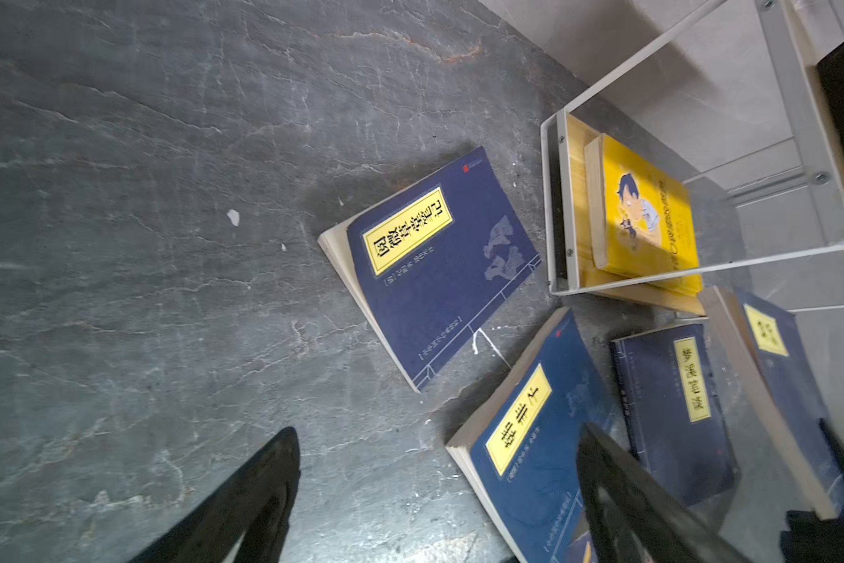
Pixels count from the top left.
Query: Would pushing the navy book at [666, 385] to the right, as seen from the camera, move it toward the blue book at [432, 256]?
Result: No
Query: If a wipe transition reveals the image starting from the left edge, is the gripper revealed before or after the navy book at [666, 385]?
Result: Before
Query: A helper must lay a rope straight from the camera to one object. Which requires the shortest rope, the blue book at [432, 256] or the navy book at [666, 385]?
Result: The blue book
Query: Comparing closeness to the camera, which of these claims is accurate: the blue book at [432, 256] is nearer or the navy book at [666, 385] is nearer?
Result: The blue book is nearer
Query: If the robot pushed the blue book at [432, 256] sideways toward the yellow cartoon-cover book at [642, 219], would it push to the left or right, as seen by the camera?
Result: Right
